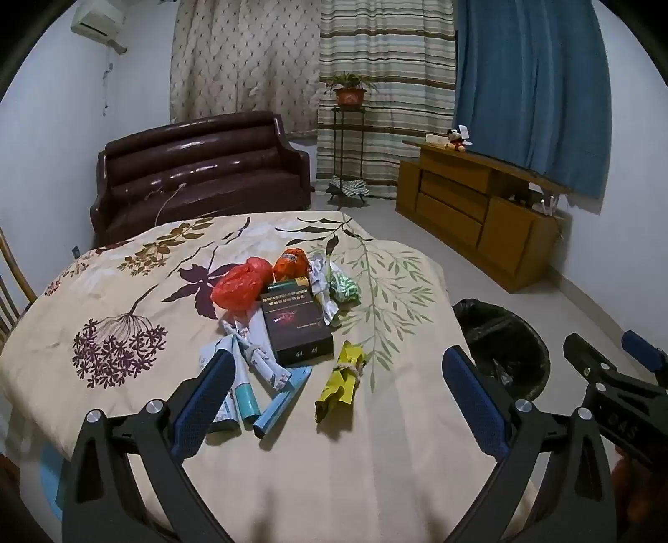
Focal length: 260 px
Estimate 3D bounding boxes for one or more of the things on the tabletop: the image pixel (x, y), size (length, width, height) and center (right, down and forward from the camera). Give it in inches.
yellow crumpled wrapper: [340, 386]; [3.1, 1.0, 1.2]; [0.3, 3.4, 7.8] in

